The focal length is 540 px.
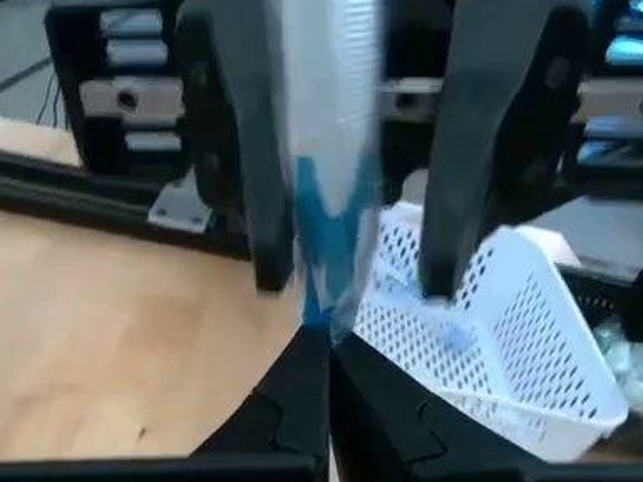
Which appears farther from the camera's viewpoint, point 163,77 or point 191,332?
point 191,332

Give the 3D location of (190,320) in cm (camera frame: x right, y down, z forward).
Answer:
(-9.6, 5.8, 38.8)

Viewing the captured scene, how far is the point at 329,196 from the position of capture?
0.324ft

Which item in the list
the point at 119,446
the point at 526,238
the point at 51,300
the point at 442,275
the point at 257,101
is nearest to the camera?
the point at 442,275

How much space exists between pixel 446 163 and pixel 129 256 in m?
0.379

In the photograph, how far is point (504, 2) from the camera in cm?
12.7

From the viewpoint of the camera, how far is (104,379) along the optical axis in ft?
1.073

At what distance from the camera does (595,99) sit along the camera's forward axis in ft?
0.480

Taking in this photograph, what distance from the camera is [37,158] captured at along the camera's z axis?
49.1 cm

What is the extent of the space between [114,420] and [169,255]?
6.78 inches

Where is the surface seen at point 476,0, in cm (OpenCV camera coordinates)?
(3.5, -5.5, 12.8)

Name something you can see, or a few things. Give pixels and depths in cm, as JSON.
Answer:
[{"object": "wrapped toothbrush", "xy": [330, 143], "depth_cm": 9.6}]

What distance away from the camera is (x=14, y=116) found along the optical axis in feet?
7.993

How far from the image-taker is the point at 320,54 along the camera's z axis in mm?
91

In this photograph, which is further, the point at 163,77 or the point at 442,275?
the point at 163,77

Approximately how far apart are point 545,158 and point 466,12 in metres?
0.042

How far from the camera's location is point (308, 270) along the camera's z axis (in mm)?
103

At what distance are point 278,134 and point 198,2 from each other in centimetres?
5.0
